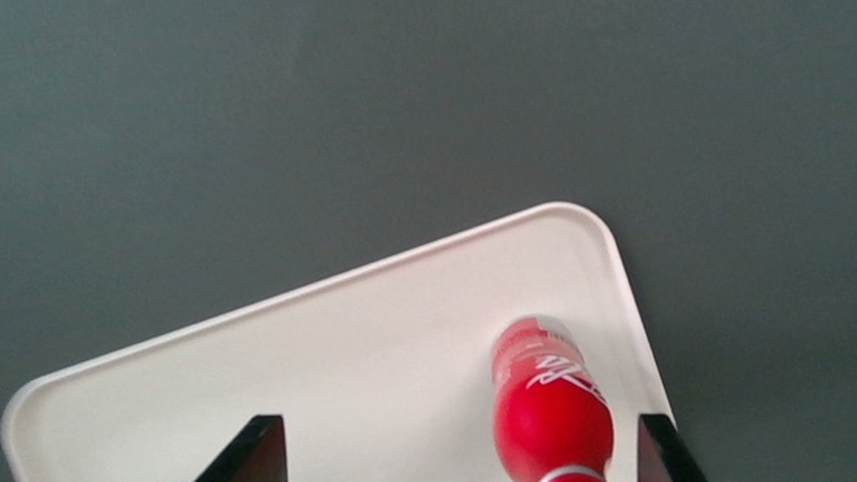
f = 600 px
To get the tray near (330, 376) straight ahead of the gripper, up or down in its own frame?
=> Move the gripper down.
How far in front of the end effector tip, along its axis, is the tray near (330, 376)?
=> Roughly 8 in ahead of the tips.
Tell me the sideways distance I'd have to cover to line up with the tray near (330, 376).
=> It comes to 4 in to the left.
